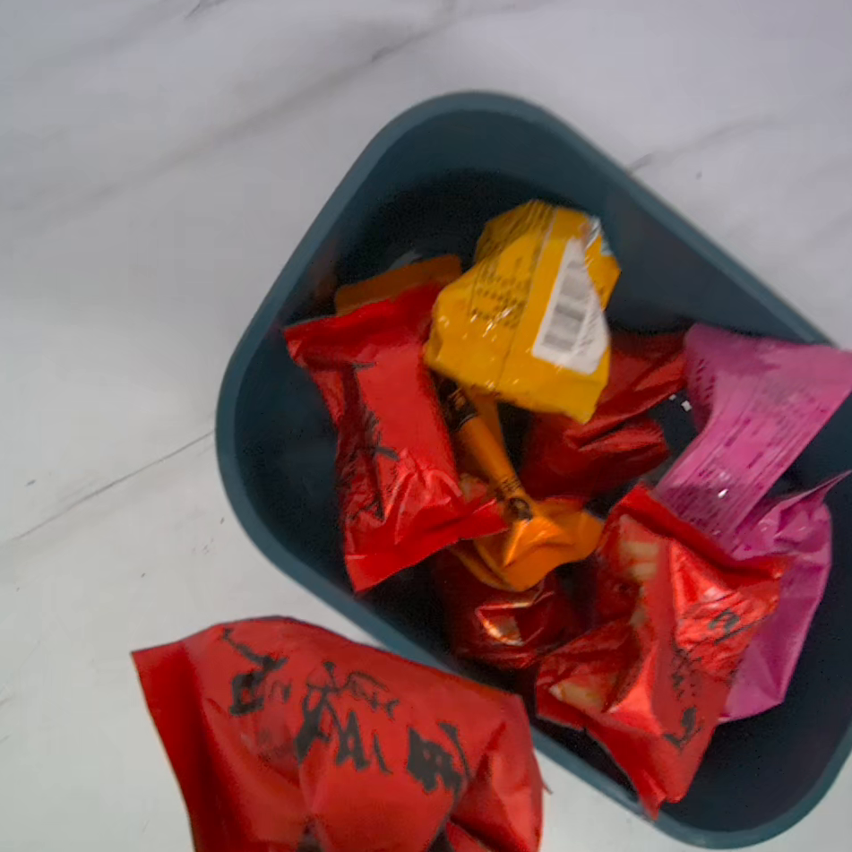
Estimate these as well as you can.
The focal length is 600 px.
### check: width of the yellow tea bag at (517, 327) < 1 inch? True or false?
False.

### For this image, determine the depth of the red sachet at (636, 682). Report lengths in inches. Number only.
6.7

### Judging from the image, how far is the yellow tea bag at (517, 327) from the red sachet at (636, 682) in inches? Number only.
3.9

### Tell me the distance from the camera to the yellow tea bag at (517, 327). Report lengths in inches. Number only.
6.8

